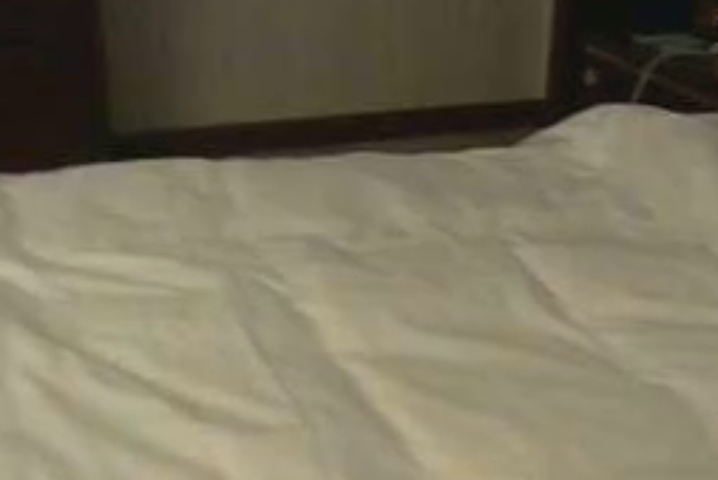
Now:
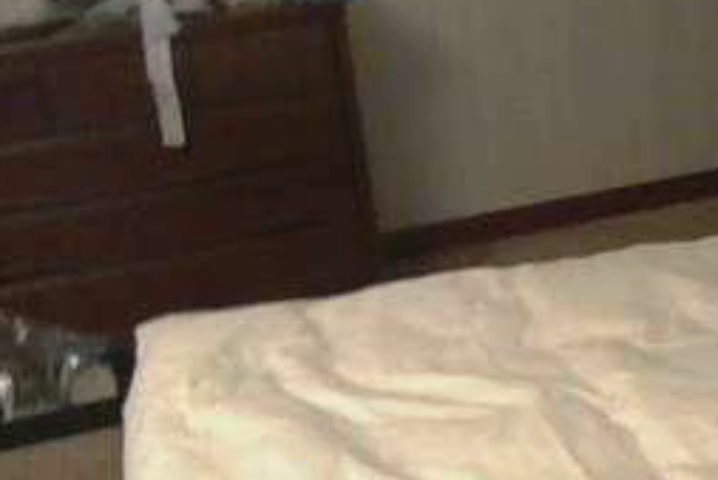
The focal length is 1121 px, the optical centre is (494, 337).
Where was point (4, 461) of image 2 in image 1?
out of view
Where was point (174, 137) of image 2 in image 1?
out of view
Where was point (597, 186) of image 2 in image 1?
[347, 108]
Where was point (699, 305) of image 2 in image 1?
[404, 212]
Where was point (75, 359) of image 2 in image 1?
out of view
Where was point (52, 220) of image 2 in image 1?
out of view
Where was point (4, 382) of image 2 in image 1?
out of view
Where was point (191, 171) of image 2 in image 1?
out of view
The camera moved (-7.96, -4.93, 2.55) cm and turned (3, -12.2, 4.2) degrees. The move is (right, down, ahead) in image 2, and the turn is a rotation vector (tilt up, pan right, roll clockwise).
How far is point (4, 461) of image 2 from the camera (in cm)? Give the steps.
Same point in image 1: out of view, so can't triangulate
Depth: about 262.6 cm
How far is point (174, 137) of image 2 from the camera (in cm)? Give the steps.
Same point in image 1: out of view, so can't triangulate
Depth: about 280.4 cm
